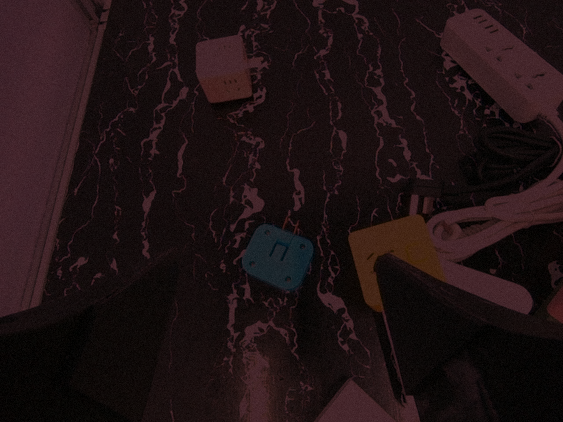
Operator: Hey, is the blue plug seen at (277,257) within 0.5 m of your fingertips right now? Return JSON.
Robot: {"answer": true}
